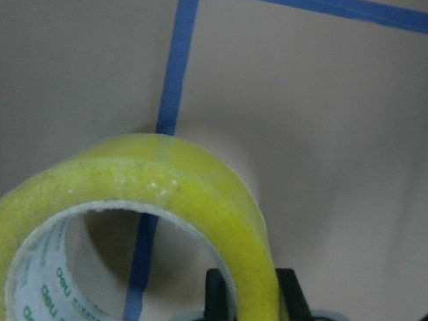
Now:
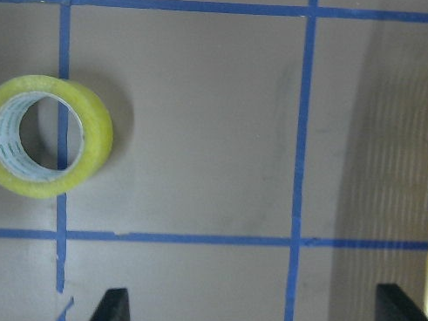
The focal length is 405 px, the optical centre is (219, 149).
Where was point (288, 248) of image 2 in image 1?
out of view
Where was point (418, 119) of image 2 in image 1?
out of view
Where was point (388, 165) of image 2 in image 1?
out of view
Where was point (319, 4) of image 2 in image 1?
out of view
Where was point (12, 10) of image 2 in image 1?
out of view
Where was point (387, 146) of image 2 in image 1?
out of view
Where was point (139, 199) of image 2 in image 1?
out of view
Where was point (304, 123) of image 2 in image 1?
out of view
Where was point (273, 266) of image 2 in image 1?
out of view
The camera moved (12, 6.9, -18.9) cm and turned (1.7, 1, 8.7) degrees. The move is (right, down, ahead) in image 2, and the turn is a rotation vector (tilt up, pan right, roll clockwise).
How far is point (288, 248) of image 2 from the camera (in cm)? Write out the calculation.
Match in image 1: out of view, so can't triangulate
Depth by eye ≈ 42.7 cm
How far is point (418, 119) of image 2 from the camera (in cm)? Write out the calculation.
Match in image 1: out of view, so can't triangulate
Depth by eye ≈ 41.3 cm
